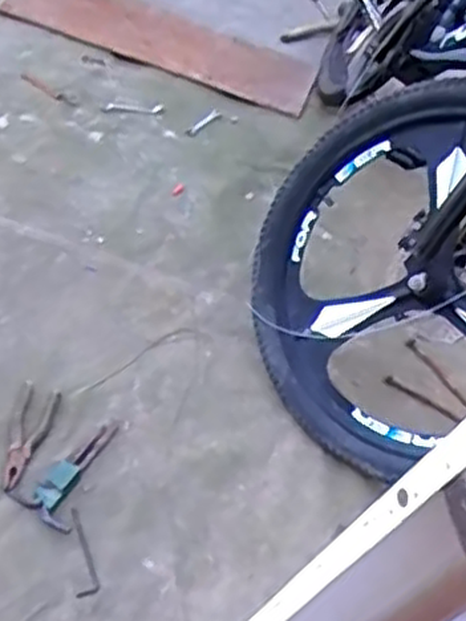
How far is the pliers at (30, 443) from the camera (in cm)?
105.7
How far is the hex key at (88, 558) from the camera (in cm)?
96.8
